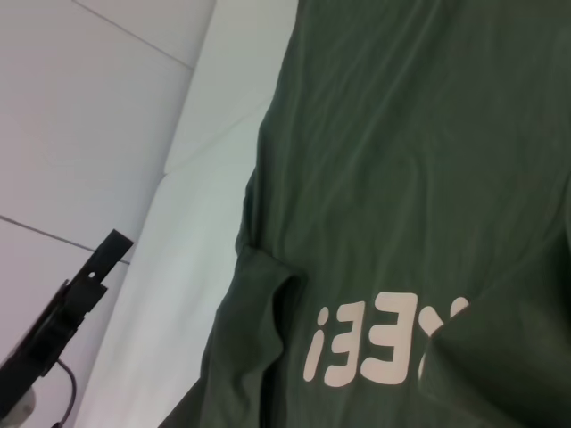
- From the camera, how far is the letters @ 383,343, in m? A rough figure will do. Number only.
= 0.32
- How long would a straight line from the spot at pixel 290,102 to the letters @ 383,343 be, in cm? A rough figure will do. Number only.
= 33
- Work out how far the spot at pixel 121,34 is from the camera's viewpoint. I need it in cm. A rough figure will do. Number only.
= 101
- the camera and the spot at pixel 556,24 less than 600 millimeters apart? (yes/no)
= yes
